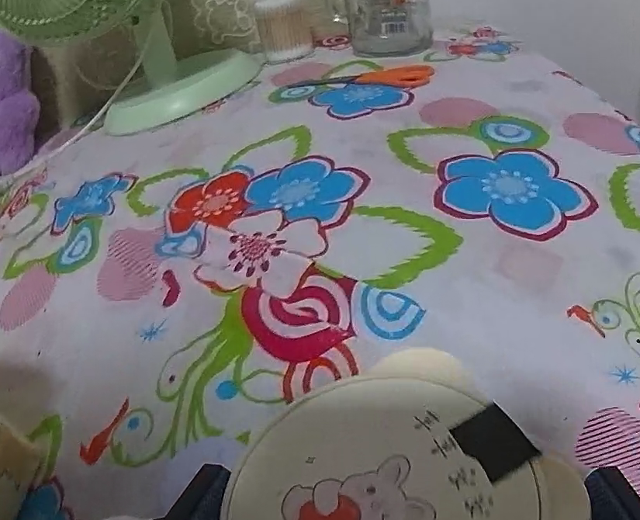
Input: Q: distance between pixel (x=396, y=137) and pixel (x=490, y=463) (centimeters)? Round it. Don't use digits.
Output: Twenty-three centimetres
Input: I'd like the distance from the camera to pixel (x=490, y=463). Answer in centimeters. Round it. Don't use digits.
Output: Nine centimetres
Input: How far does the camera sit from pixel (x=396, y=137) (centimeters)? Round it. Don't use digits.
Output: Twenty-nine centimetres
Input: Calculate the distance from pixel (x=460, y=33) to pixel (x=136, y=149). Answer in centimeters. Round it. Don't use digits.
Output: Thirty-five centimetres
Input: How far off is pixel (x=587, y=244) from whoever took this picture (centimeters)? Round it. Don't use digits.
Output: Eighteen centimetres
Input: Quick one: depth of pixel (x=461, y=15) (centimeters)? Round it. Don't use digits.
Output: Fifty-four centimetres
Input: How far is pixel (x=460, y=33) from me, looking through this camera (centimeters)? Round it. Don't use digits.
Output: Forty-seven centimetres
